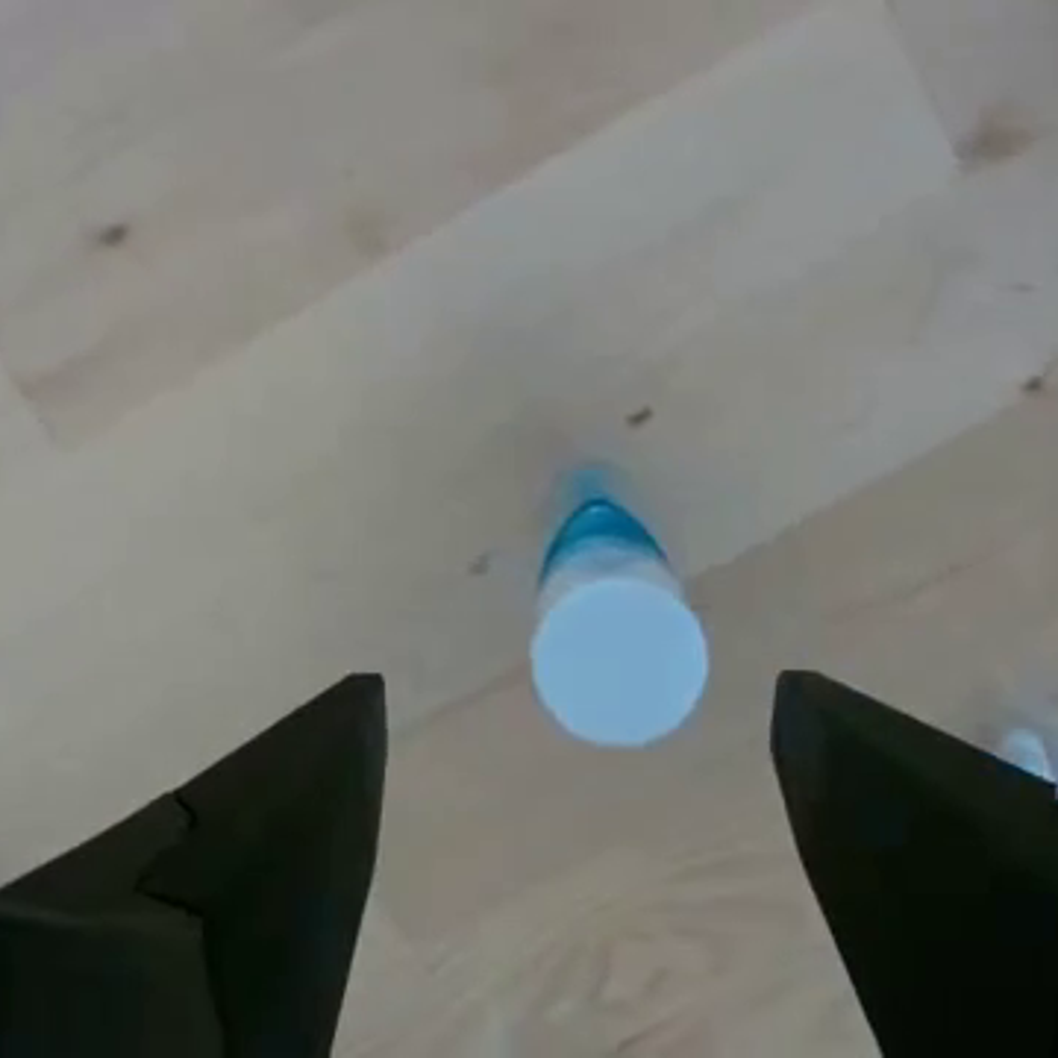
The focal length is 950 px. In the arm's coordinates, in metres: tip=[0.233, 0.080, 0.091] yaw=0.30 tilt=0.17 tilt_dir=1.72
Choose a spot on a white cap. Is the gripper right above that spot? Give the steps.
White cap: pixel (618, 648)
Where the gripper would land: (555, 644)
Error right in the image ≈ 0.008 m
Error up in the image ≈ 0.000 m
Image right, in the arm's axes = (cos(yaw), sin(yaw)) = (cos(0.30), sin(0.30)) = (0.955, 0.296)
Image up, in the arm's axes = (-sin(yaw), cos(yaw)) = (-0.296, 0.955)
Move = error right × image right + error up × image up = 0.008 × (0.955, 0.296) + 0.000 × (-0.296, 0.955) = (0.008, 0.002) m
Goal = tip + move = (0.233, 0.080) + (0.008, 0.002) = (0.241, 0.082) m
Distance to move = √(0.008² + 0.002²) = 0.008 m
Lined up (within 0.02 m)? 0.008 < 0.02, so yes
